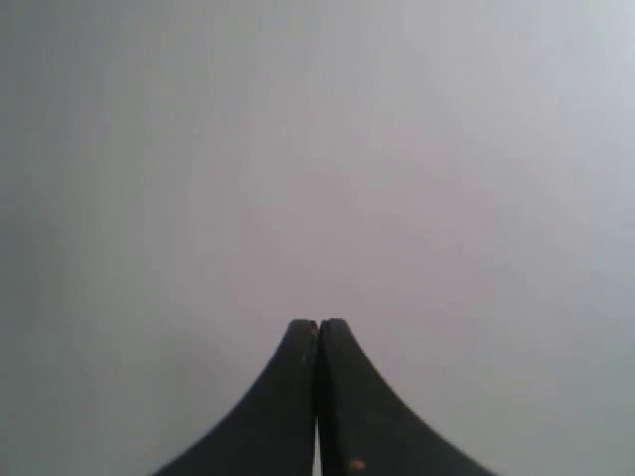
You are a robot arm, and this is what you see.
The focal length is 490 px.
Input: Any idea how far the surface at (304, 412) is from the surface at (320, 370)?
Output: 1.9 centimetres
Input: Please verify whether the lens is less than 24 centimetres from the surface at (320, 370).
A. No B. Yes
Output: B. Yes
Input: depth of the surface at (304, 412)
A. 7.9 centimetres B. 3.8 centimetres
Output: A. 7.9 centimetres
